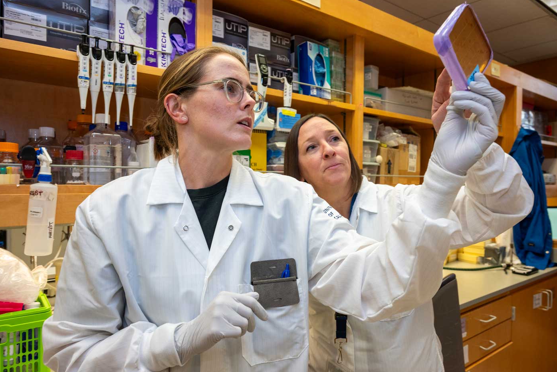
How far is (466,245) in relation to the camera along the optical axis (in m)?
1.17

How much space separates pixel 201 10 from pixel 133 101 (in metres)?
0.50

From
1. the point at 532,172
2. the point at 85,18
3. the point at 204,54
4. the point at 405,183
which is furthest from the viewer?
the point at 532,172

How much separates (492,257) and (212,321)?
2.72 metres

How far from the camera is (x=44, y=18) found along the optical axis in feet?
4.20

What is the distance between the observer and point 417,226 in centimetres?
76

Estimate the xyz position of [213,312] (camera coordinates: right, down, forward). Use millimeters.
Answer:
(-140, 273, 797)

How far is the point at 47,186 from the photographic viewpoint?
3.97ft

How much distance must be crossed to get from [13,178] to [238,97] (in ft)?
2.74

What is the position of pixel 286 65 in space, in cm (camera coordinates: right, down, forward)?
(4, -64, 194)

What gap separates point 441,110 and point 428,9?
247 centimetres

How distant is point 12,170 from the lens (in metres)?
1.25

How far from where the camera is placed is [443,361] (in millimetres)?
1466

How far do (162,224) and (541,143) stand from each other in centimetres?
363

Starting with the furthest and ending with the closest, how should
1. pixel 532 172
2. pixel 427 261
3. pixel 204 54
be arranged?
pixel 532 172 > pixel 204 54 > pixel 427 261

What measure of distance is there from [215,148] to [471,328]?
177 centimetres

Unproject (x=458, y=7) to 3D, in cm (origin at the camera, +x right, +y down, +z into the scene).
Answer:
(39, -38, 79)

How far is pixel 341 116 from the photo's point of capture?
218 centimetres

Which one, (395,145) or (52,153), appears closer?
(52,153)

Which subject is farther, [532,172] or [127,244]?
[532,172]

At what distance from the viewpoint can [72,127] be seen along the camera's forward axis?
1.49 meters

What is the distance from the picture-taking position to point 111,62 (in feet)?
4.35

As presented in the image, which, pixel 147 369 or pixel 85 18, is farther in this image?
pixel 85 18
